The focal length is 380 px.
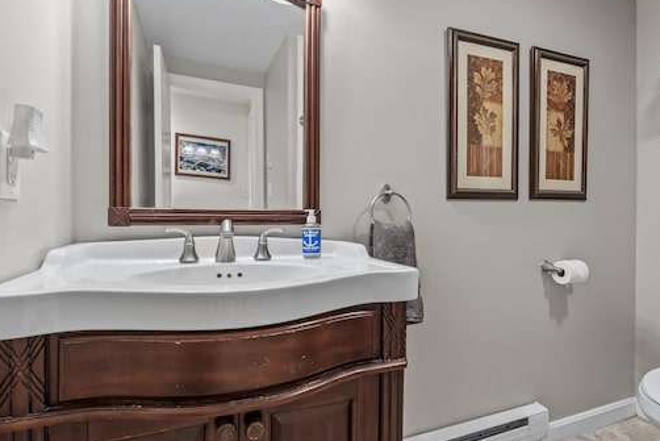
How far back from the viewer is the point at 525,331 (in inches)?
67.2

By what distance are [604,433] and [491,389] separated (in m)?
0.74

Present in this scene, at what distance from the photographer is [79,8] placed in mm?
1110

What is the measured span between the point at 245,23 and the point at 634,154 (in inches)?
79.7

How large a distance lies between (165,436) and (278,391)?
8.4 inches

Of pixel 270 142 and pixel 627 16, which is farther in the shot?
pixel 627 16

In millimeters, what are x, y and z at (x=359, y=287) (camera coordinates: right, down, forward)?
(66, 146, 832)

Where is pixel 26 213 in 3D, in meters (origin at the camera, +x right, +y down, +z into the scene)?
(-0.65, -0.01, 0.85)

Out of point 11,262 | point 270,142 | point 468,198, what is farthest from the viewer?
point 468,198

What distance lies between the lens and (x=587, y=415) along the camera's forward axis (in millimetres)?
1827

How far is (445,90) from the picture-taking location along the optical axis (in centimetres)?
153

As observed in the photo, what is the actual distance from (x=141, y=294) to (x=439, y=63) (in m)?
1.37

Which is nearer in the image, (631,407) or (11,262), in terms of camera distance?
(11,262)

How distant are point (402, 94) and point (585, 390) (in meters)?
1.69

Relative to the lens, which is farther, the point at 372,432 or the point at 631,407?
the point at 631,407

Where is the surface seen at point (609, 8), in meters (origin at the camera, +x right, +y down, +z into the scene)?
(1.42, -1.07, 1.90)

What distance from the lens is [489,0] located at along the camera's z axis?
5.27 ft

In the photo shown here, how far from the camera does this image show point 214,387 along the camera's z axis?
0.70 meters

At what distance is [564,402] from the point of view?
179 centimetres

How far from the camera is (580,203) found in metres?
1.82

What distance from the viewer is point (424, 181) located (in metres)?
1.50

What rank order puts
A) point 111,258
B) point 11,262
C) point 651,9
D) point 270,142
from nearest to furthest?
point 11,262 → point 111,258 → point 270,142 → point 651,9

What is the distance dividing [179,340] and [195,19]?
1.02 meters
